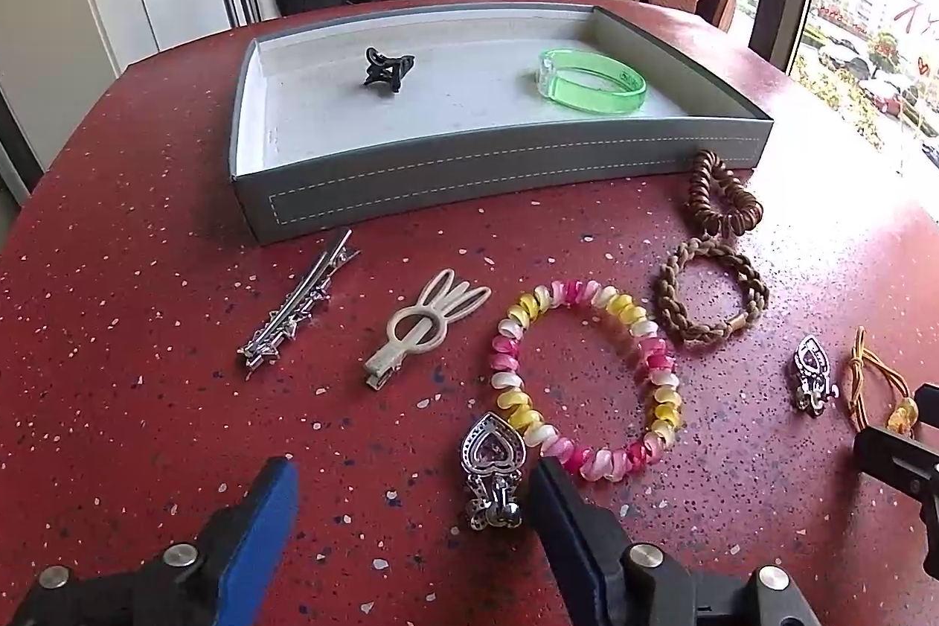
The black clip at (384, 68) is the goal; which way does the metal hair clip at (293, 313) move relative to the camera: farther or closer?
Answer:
farther
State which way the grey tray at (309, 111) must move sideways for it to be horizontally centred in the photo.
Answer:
right
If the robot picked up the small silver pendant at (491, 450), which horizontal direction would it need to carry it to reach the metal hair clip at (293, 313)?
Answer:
left
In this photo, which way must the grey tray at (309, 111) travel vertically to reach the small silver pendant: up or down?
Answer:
down
